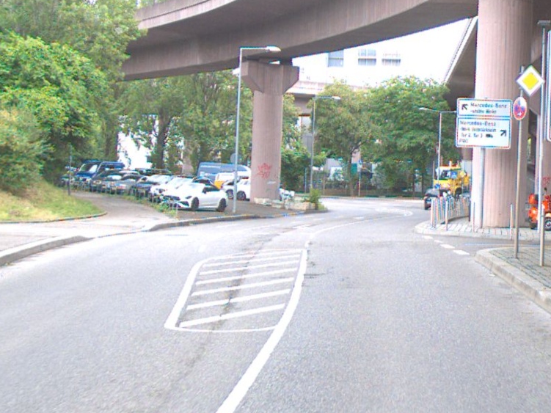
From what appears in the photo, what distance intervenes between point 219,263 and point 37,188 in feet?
81.4

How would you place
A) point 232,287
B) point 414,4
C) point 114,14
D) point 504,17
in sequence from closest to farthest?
point 232,287 → point 504,17 → point 414,4 → point 114,14

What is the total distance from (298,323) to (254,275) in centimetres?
688

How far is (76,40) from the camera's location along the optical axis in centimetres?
5437

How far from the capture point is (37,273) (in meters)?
20.8

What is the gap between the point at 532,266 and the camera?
20.5 metres

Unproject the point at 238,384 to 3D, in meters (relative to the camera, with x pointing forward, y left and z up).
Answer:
(9.52, 0.29, -1.35)

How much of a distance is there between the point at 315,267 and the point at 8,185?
24863 millimetres

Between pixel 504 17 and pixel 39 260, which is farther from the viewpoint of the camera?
pixel 504 17

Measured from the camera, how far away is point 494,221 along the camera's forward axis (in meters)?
42.1

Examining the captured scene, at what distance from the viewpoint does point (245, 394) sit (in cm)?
895

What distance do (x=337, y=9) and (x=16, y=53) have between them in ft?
72.2

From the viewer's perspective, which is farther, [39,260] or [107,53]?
[107,53]

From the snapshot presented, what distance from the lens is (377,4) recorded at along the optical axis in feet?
193

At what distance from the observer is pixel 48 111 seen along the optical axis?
4748 centimetres

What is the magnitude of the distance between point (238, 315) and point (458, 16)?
43587 millimetres

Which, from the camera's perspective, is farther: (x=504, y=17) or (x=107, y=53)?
(x=107, y=53)

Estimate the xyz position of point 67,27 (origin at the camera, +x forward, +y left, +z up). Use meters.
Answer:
(54.26, 9.23, 7.62)

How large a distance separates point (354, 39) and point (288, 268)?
47.3 meters

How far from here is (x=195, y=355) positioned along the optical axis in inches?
436

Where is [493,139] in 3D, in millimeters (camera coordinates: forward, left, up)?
(40770, -7578, 2222)

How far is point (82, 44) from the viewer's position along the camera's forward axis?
5440 cm

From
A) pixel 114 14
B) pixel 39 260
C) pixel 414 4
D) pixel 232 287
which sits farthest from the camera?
pixel 114 14
